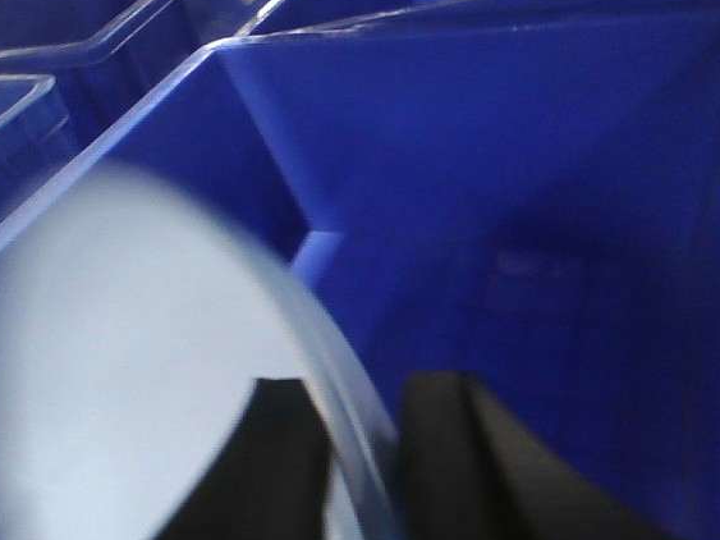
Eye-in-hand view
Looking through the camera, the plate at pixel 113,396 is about 7 inches away.
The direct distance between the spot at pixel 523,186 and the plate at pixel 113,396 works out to 13 inches.
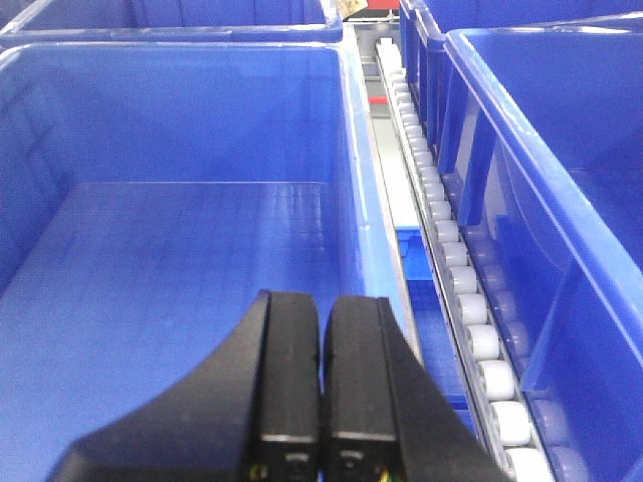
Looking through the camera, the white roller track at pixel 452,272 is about 19 inches away.
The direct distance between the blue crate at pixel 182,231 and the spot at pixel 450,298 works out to 11 inches.
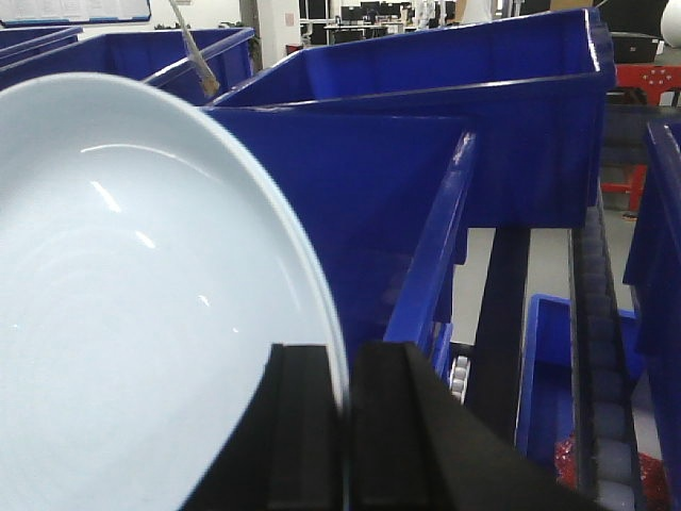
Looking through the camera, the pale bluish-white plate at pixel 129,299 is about 6 inches away.
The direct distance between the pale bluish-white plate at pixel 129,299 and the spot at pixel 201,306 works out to 1 inch.
